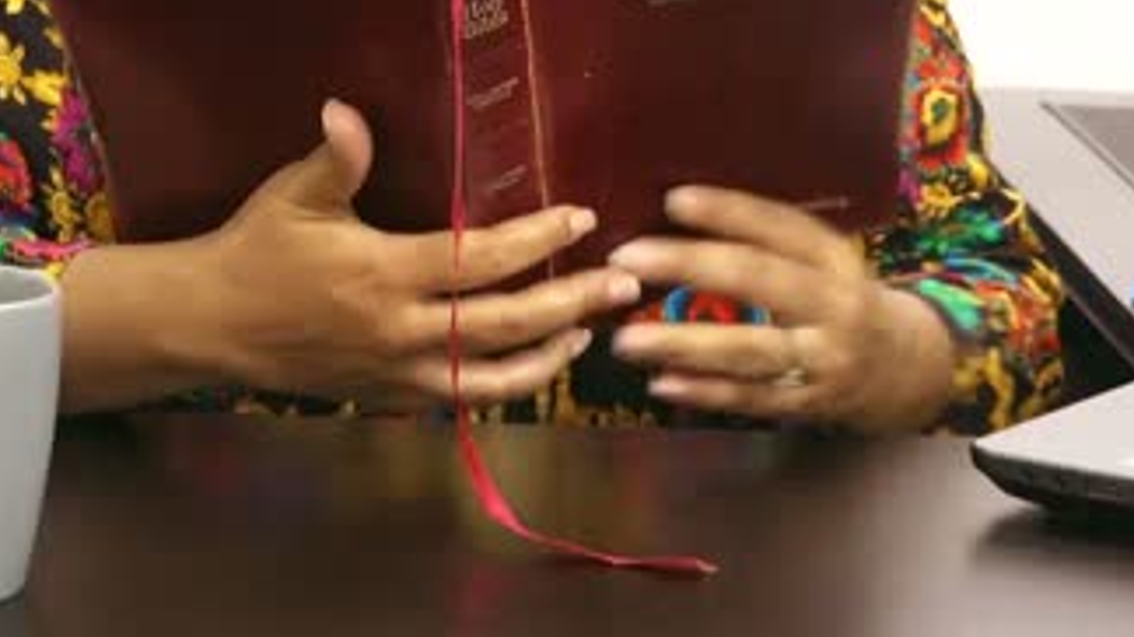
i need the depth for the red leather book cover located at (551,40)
1.48 m.
